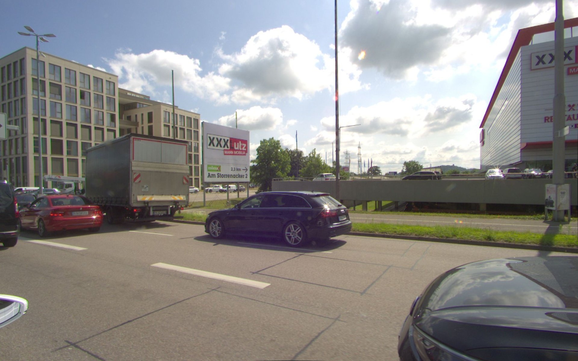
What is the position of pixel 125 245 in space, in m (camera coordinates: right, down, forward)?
(-4.60, 1.59, 8.30)

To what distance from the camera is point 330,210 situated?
759 centimetres

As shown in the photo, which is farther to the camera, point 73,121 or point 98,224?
point 73,121

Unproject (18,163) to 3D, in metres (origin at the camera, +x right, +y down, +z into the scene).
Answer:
(-52.67, -4.28, 57.47)

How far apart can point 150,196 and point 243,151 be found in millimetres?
13132

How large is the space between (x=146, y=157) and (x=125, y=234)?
3.37 m

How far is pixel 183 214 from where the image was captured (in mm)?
15146

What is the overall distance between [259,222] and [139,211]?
21.8ft

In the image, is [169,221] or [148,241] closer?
[148,241]

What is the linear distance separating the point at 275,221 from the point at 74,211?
7.53 m

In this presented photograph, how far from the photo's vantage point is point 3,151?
59910mm

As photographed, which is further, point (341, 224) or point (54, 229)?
point (54, 229)

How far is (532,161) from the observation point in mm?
56621

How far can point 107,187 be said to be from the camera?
546 inches

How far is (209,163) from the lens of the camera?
2183 cm

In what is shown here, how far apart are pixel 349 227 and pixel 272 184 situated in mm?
29547

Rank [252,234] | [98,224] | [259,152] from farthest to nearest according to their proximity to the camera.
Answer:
[259,152] → [98,224] → [252,234]

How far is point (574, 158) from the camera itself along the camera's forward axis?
53501 mm

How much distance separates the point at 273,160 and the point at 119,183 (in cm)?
2551

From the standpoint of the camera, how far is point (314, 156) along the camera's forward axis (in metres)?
49.6

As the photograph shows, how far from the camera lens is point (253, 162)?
38.8 metres

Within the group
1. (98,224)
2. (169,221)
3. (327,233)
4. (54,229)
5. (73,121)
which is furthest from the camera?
(73,121)

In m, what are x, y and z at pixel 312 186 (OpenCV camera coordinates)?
(2.10, 0.00, 26.28)
